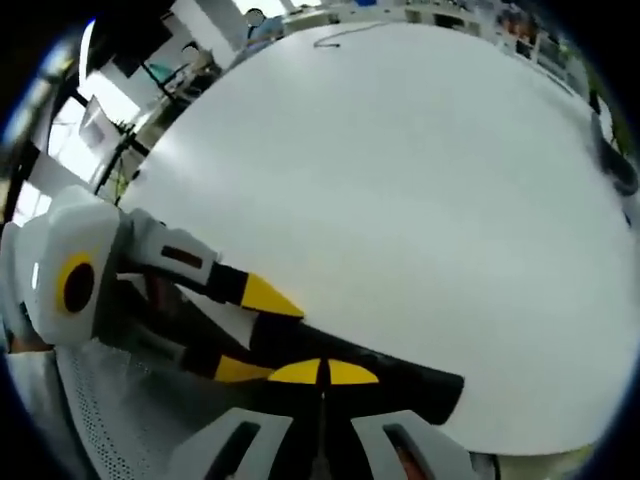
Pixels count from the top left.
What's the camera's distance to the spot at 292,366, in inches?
3.6
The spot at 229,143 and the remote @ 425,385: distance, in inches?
14.5
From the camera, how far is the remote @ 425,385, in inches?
3.9
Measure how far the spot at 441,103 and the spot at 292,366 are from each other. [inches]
12.4
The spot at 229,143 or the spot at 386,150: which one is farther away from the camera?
spot at 229,143
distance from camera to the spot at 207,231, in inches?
8.5
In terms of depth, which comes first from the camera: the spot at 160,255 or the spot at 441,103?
spot at 160,255
